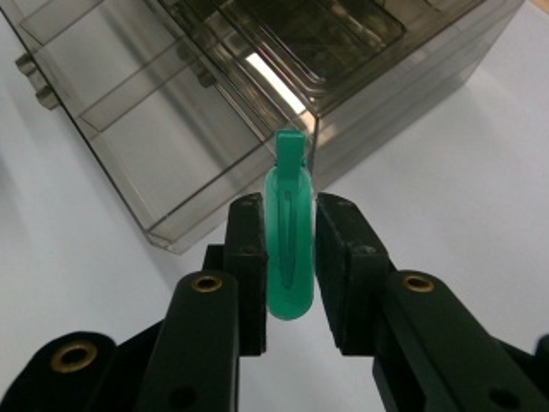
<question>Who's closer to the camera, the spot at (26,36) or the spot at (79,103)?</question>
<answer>The spot at (26,36).</answer>
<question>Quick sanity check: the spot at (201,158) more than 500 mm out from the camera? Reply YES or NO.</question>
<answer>NO.</answer>
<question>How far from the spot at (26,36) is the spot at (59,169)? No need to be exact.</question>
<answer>97 mm.</answer>
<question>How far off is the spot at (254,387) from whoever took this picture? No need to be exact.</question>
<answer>208 mm.</answer>
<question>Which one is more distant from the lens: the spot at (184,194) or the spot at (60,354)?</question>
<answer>The spot at (184,194).</answer>
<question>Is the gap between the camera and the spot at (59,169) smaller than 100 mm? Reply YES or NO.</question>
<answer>NO.</answer>
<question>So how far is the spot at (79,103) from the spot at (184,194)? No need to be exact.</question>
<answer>115 mm.</answer>
